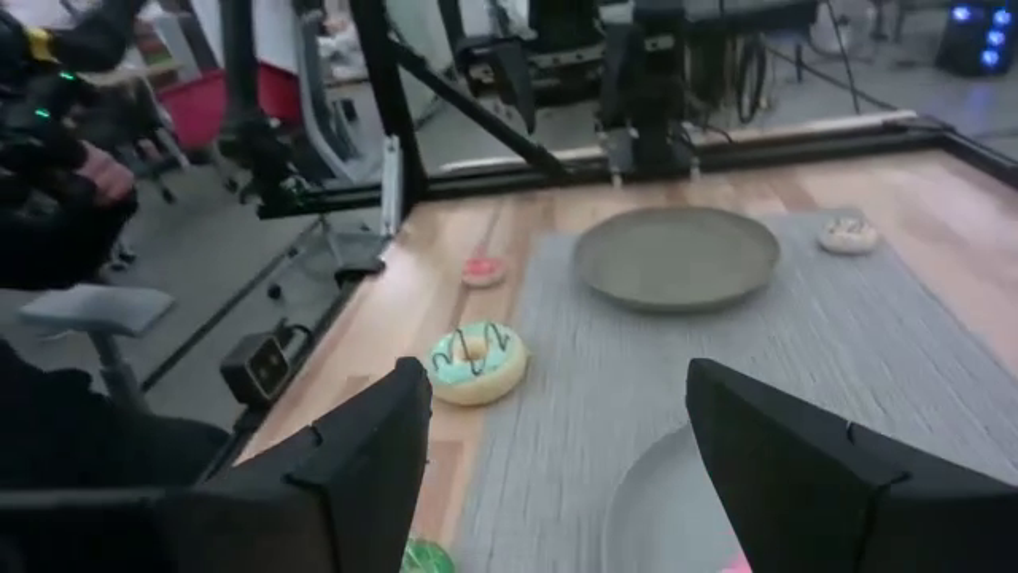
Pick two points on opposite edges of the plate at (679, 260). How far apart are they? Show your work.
Real size ≈ 19.0 cm
Opposite edges: (575, 259), (778, 259)
Size in the image = 778 − 575 = 203 px
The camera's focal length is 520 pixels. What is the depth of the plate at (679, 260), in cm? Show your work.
Distance = focal length × real size / size in the image = 520 × 19.0 / 203 = 48.7 cm
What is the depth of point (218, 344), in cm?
211.3
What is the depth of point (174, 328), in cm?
227.7
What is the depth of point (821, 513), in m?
0.067
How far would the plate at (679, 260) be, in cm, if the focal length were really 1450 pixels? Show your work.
Distance = focal length × real size / size in the image = 1450 × 19.0 / 203 = 135.7 cm
